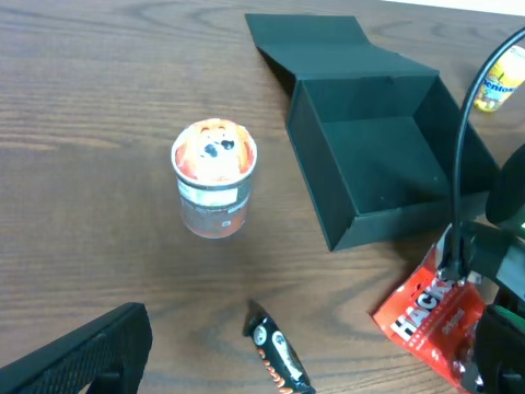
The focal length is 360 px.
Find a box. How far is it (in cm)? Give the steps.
Position in the image: (374, 108)
Opposite edges: (291, 140), (443, 85)
Size in pixels = √((443 - 291)² + (140 - 85)²) = 162 px
Actual size ≈ 21.2 cm
Depth = focal length × actual size / size in pixels = 360 × 21.2 / 162 = 47.1 cm
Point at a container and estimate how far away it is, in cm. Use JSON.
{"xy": [213, 148], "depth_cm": 30.3}
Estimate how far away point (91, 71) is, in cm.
43.6
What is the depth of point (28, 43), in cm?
43.8
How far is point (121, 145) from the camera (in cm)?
39.3
